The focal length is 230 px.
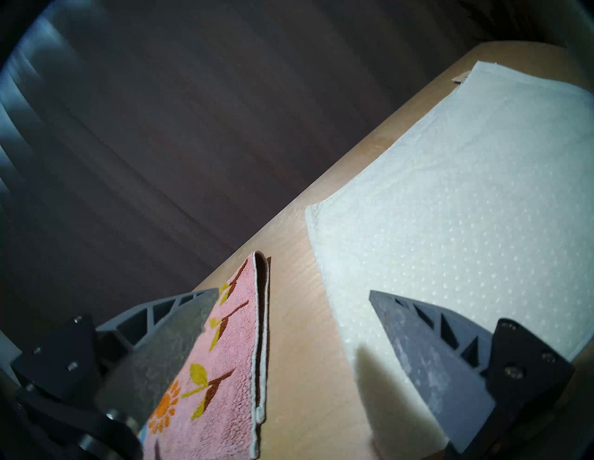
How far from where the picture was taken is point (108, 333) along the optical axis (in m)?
0.056

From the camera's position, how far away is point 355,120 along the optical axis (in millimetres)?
899

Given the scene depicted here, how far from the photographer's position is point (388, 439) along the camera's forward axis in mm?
112

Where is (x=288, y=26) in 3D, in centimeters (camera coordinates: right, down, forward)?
(-1.7, -73.2, 71.6)

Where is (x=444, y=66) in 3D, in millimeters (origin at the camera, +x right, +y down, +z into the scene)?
(623, -667, 782)

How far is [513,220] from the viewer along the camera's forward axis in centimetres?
13.4

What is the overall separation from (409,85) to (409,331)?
1065mm

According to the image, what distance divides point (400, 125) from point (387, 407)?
15.78 inches

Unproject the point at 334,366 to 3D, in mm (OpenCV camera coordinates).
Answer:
(34, 114, 178)

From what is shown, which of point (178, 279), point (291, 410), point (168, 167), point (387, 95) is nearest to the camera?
point (291, 410)

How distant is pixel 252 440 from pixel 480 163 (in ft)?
1.068

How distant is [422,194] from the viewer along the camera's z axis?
0.713 feet

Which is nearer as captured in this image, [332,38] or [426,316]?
[426,316]

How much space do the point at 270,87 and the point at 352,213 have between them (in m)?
0.770

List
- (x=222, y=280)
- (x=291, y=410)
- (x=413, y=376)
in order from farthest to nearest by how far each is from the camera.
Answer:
(x=222, y=280) → (x=291, y=410) → (x=413, y=376)

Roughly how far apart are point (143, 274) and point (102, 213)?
40.7 cm

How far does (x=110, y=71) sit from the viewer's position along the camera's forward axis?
74.3 centimetres

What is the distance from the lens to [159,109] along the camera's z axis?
84.1 centimetres

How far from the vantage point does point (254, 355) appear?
0.771ft

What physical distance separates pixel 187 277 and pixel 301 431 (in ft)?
4.149

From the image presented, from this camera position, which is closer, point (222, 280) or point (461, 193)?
point (461, 193)

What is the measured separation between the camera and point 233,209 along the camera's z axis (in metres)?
1.080

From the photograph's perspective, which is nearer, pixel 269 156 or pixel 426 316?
pixel 426 316
